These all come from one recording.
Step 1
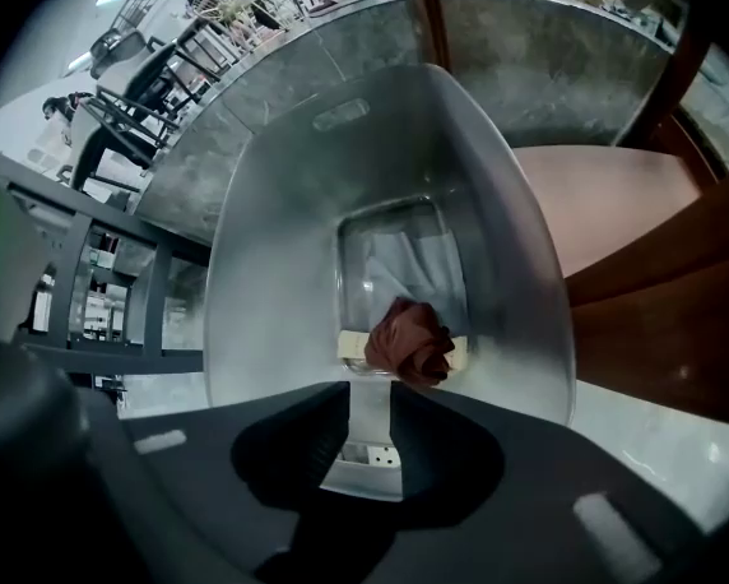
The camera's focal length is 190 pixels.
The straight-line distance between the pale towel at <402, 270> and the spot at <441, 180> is 18.2 cm.
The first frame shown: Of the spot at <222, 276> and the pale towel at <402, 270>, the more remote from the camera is the pale towel at <402, 270>.
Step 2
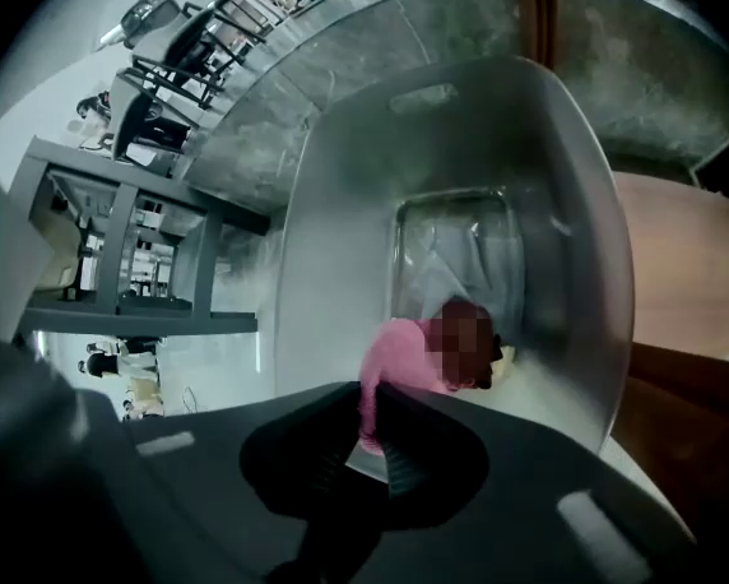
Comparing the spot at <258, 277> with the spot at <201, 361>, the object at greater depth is the spot at <201, 361>.
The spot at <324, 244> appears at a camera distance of 23.1 cm.
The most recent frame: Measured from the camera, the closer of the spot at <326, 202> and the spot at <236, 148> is the spot at <326, 202>.
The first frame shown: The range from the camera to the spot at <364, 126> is 21.5 cm.
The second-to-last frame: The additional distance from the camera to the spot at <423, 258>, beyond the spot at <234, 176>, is 14.4 cm.
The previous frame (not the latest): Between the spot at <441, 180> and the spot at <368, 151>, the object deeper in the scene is the spot at <441, 180>.
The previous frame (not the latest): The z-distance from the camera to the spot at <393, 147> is 24.8 cm.
